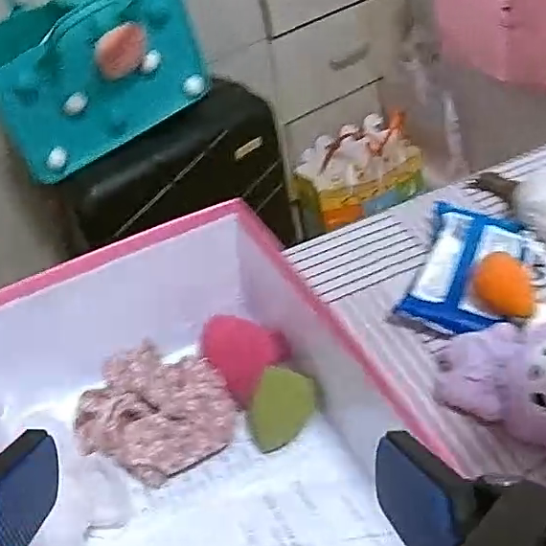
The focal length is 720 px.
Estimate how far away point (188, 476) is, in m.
0.425
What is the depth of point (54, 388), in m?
0.478
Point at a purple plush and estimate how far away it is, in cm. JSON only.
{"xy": [535, 379], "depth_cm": 38.4}
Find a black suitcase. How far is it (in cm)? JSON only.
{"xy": [211, 154], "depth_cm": 100.3}
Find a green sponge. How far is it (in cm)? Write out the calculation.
Location: (280, 410)
Endpoints: (263, 451), (296, 372)
Span in the image = √((296 − 263)² + (451 − 372)²) = 86 px
Actual span ≈ 5.2 cm
Depth = focal length × actual span / span in the image = 720 × 5.2 / 86 = 43.5 cm
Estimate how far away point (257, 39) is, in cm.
121.2
